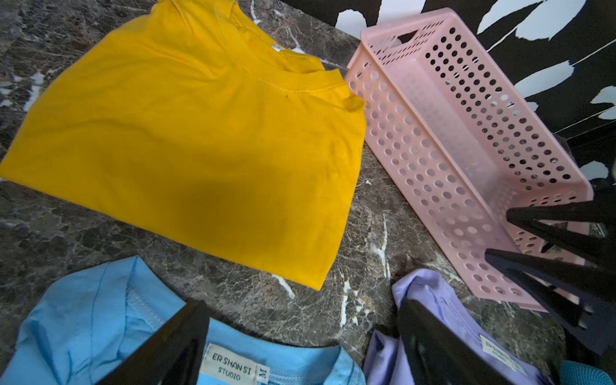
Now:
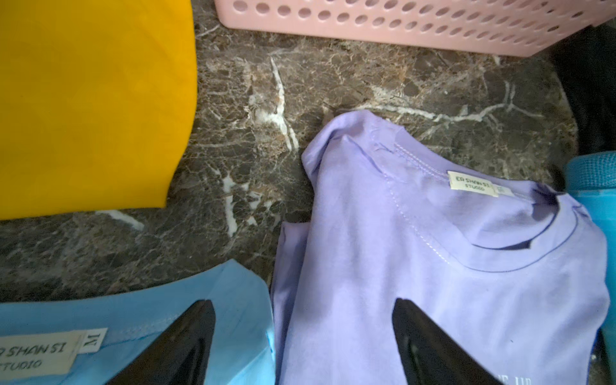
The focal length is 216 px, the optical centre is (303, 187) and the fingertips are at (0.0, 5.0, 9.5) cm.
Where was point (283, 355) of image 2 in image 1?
out of view
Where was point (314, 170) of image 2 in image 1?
[401, 300]
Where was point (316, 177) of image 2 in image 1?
[402, 306]
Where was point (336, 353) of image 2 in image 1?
out of view
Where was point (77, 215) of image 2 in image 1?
[262, 273]
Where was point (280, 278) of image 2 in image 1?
[375, 377]
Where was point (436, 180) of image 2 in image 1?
[473, 339]
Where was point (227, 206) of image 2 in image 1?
[343, 303]
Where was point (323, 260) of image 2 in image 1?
[410, 378]
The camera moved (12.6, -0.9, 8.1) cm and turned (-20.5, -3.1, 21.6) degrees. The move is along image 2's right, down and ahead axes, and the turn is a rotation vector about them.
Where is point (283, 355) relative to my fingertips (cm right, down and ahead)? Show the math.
Same point in image 1: out of view, so can't triangulate
Depth ≈ 12.1 cm
Right of the camera ≈ -1.1 cm
Down from the camera ≈ 8.8 cm
From the fingertips = (right, down, depth) − fingertips = (-1.1, 8.8, 12.1) − (0.0, 5.0, 9.5) = (-1.1, 3.8, 2.6) cm
Between the fingers? no
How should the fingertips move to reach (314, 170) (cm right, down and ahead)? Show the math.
Same point in image 1: (401, 300)
Lens distortion: small
Without the rotation = (401, 300) rotated by (20.5, 3.1, -21.6) degrees = (426, 175)
Disparity in x = 426 − 314 = 112 px
Pixels from centre = 426 − 303 = 123 px
Depth = (focal length × move right − pixels from centre × move ahead) ÷ disparity = (216 × 12.6 − 123 × 8.1) ÷ 112 = (2721.6 − 996.3) ÷ 112 = 1725.3 ÷ 112 = 15.4 cm
Right of the camera = (x − centre x) × depth ÷ focal length = (314 − 303) × 15.4 ÷ 216 = 0.8 cm
Down from the camera = (y − centre y) × depth ÷ focal length = (170 − 187) × 15.4 ÷ 216 = -1.2 cm
From the fingertips = (right, down, depth) − fingertips = (0.8, -1.2, 15.4) − (0.0, 5.0, 9.5) = (0.8, -6.2, 5.9) cm
Between the fingers? no
